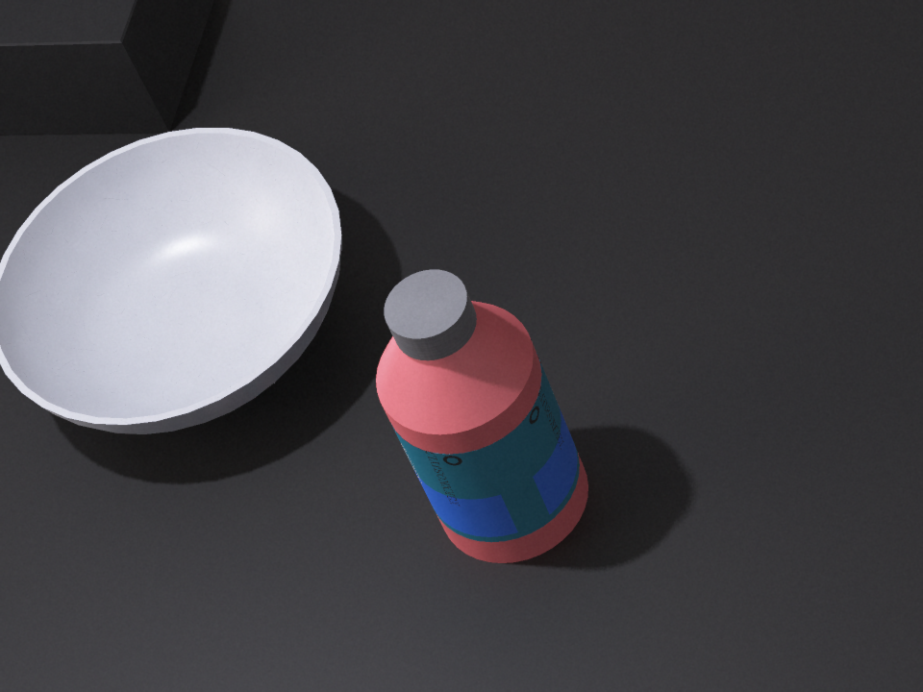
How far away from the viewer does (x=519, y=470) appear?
3.308ft

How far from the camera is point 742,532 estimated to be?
1.030 m

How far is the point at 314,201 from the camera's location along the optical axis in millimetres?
1142

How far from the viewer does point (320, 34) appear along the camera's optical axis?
1245 millimetres

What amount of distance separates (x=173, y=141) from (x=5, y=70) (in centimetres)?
9.9

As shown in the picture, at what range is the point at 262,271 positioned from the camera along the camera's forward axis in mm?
1163

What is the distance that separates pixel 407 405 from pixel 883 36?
0.974ft

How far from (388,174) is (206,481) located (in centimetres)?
16.2

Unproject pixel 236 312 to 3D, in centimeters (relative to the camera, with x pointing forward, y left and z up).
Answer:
(115.4, 9.3, 1.4)

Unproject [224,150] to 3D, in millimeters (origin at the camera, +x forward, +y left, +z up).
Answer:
(1168, 99, 82)

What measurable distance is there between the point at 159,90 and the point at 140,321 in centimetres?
11.6

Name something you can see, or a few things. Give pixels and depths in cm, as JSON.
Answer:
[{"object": "bowl", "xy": [169, 281], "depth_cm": 117.5}]

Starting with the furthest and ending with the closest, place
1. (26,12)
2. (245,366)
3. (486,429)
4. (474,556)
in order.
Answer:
(26,12), (245,366), (474,556), (486,429)

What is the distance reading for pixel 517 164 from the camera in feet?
3.829

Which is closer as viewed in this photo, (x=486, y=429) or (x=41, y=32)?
(x=486, y=429)

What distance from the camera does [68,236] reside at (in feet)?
3.850

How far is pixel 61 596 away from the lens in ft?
3.597

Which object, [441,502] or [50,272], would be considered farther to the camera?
[50,272]
